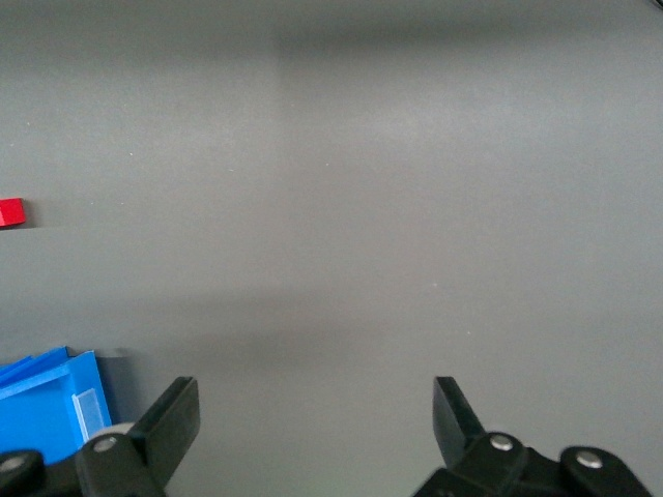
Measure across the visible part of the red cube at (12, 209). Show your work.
Real size: about 3.9 cm
Opposite edges: (12, 198), (12, 225)
Size in the image = 225 - 198 = 27 px
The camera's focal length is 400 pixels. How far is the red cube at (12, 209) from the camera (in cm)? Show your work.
Depth = focal length * real size / size in the image = 400 * 3.9 / 27 = 57.8 cm
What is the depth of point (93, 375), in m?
0.58
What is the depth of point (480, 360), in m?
0.58
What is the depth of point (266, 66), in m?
0.52
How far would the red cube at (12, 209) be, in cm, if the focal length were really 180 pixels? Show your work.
Depth = focal length * real size / size in the image = 180 * 3.9 / 27 = 26.0 cm
